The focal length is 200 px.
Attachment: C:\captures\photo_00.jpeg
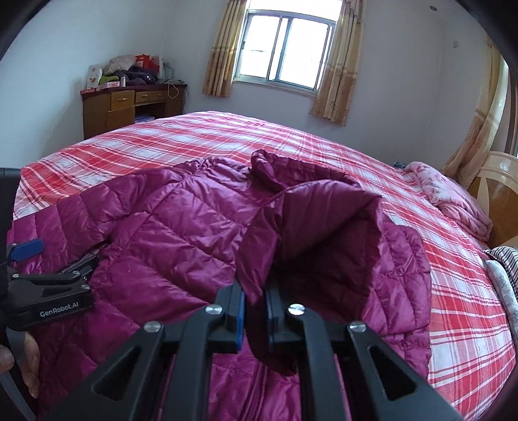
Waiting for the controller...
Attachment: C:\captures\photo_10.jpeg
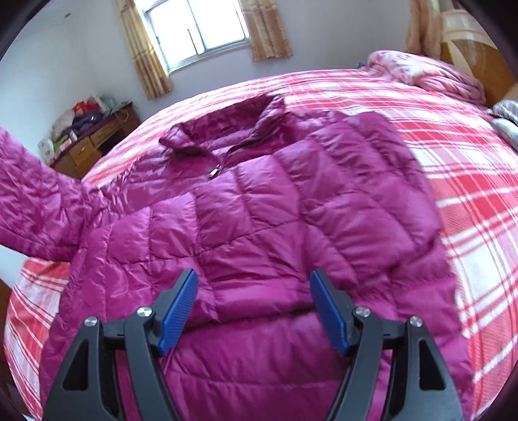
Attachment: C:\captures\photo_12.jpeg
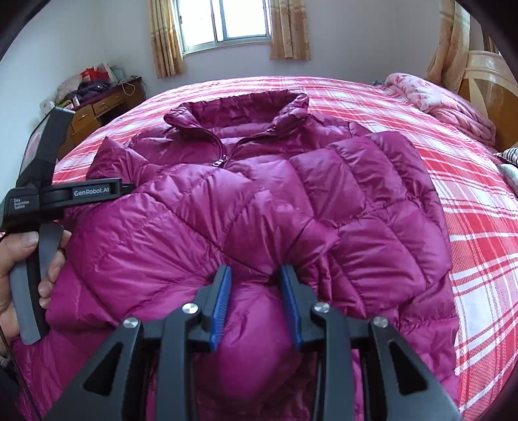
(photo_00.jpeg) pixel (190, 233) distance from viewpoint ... 19.7 cm
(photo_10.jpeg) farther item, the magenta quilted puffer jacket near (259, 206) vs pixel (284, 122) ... Pixel (284, 122)
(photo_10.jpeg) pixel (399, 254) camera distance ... 10.2 cm
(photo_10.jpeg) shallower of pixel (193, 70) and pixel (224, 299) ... Pixel (224, 299)
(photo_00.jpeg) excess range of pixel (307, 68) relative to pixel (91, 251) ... 159.8 cm
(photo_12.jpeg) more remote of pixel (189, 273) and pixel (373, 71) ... Pixel (373, 71)
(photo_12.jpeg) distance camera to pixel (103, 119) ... 146.2 cm
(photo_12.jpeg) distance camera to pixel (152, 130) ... 29.0 cm
